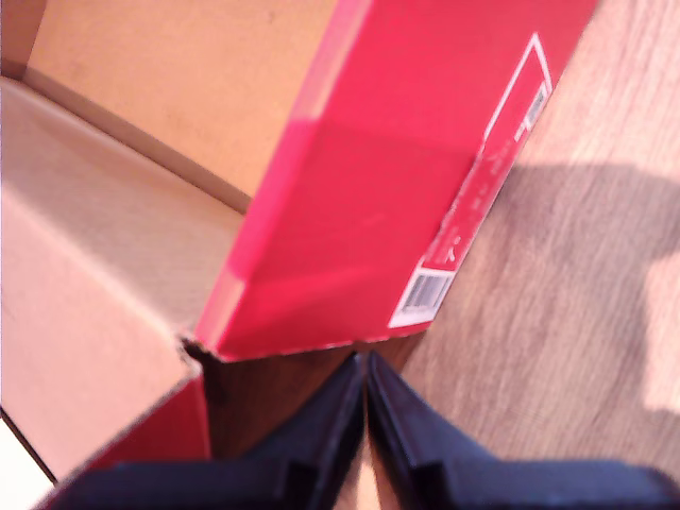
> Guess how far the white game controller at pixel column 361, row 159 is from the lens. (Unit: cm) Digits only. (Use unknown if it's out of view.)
unknown
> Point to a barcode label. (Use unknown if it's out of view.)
column 423, row 294
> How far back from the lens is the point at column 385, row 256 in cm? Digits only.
11.2
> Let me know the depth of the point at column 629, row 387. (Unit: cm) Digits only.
14.7
